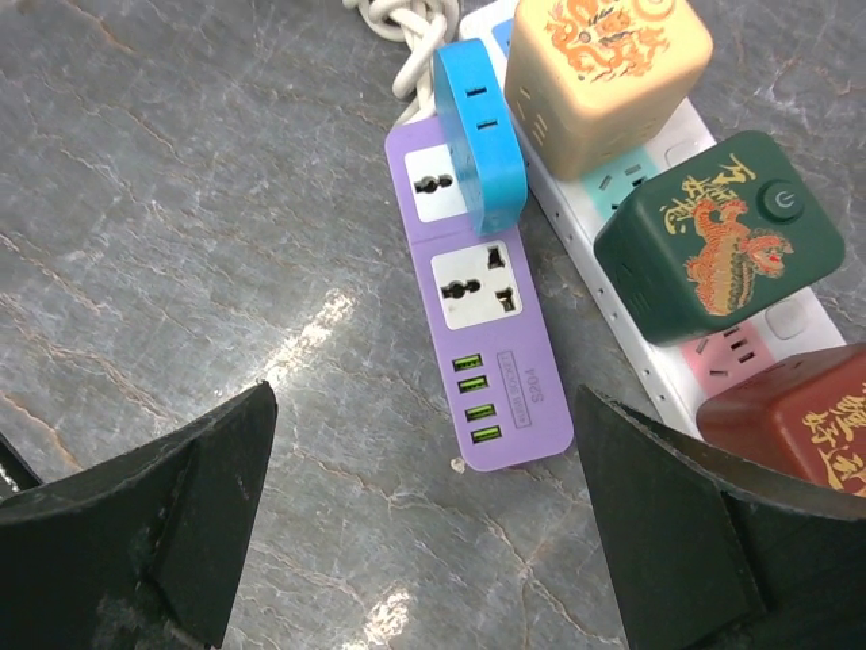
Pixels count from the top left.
**Question:** Give an estimate of the distance between the green cube near column 723, row 236 and the white power strip near column 794, row 325.
**Answer:** 8.3 centimetres

**Question:** Can u tell how long the purple power strip near column 509, row 373 is
**Answer:** 15.7 centimetres

**Question:** How far is the white power strip near column 794, row 325 from where the picture was taken?
**Answer:** 22.3 centimetres

**Question:** how wide the purple power strip near column 509, row 373 is?
**Answer:** 4.8 centimetres

**Question:** Checking: how far is the purple power strip near column 509, row 373 from my camera right now?
**Answer:** 22.5 centimetres

**Question:** How far does the green cube near column 723, row 236 lie from the point of view of this shot?
**Answer:** 17.3 centimetres

